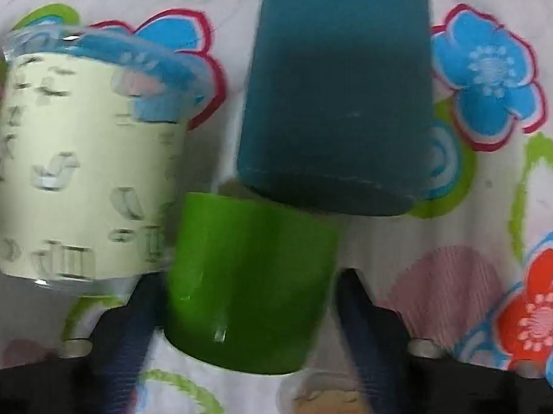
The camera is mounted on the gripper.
Counting the green cup at (246, 282) and the dark teal cup at (336, 72), how many lie further right in the image than the dark teal cup at (336, 72): one or none? none
Looking at the front of a transparency of this image, is the green cup at (246, 282) on the left or right of the dark teal cup at (336, 72)? left
